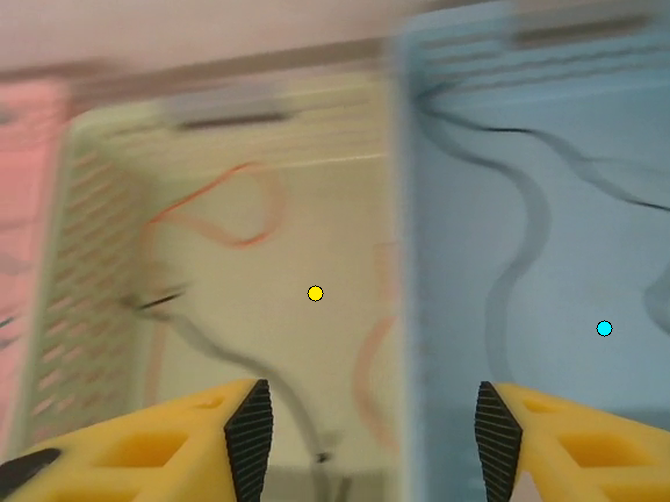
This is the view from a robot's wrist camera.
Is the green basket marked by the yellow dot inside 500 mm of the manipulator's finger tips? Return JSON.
{"estimate": true}
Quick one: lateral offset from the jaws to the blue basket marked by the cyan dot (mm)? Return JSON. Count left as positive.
{"left_mm": -134}
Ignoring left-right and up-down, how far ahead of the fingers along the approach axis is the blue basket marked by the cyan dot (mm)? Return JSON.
{"estimate_mm": 145}
